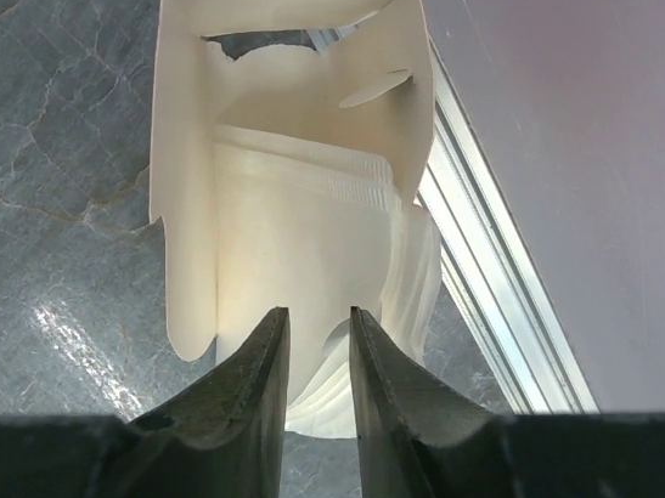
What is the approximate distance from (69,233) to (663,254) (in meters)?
0.242

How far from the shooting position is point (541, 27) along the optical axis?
19.0 centimetres

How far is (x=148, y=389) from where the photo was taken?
250 mm

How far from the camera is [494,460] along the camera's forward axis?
3.6 cm

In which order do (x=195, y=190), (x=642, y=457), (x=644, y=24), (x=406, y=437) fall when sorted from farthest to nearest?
(x=195, y=190), (x=644, y=24), (x=406, y=437), (x=642, y=457)

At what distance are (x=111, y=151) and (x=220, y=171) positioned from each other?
5.2cm

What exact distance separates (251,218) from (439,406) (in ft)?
0.443

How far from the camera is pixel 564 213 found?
0.253m

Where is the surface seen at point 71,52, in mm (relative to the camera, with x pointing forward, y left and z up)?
(210, 105, 79)

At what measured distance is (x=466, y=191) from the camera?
261 mm

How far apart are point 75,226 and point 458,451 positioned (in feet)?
0.729

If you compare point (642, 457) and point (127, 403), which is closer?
point (642, 457)

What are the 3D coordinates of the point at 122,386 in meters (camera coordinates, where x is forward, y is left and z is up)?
(0.247, 0.101, -0.066)

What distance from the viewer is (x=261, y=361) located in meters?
0.104

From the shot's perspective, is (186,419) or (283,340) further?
(283,340)

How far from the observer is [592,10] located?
0.532ft

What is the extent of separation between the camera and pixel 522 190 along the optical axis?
10.37 inches

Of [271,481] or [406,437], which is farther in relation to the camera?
[271,481]

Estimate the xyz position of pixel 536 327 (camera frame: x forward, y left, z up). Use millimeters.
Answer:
(288, -112, -43)

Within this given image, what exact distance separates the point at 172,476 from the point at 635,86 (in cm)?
17.6

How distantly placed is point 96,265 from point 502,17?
200 millimetres

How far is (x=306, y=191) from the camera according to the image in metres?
0.178

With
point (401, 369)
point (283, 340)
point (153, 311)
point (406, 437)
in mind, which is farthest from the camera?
point (153, 311)
